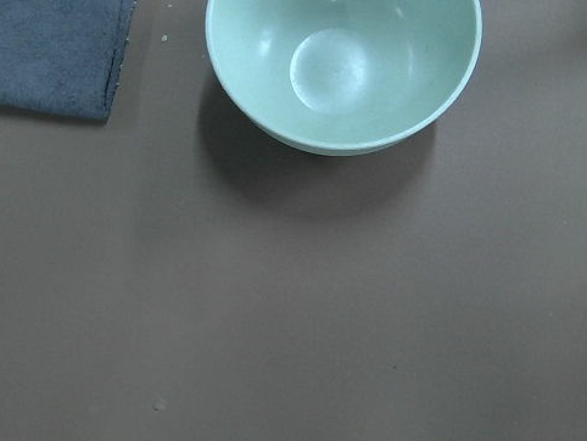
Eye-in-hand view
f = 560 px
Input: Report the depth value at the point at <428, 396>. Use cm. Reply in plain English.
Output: Along the camera's viewing axis, the point at <428, 396> is 29.4 cm out.
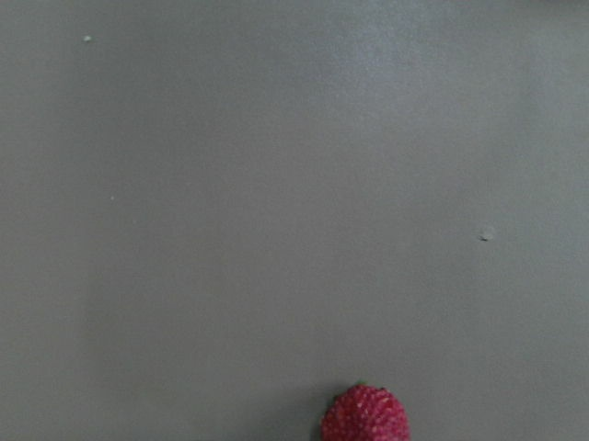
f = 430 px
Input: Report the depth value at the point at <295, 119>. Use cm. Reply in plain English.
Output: Along the camera's viewing axis, the point at <295, 119> is 18.3 cm out.
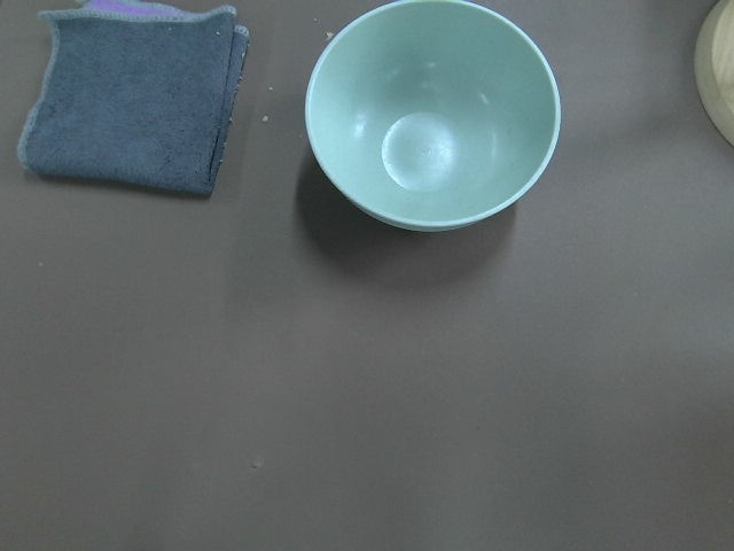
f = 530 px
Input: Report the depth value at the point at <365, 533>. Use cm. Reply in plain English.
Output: Along the camera's viewing axis, the point at <365, 533> is 28.8 cm out.
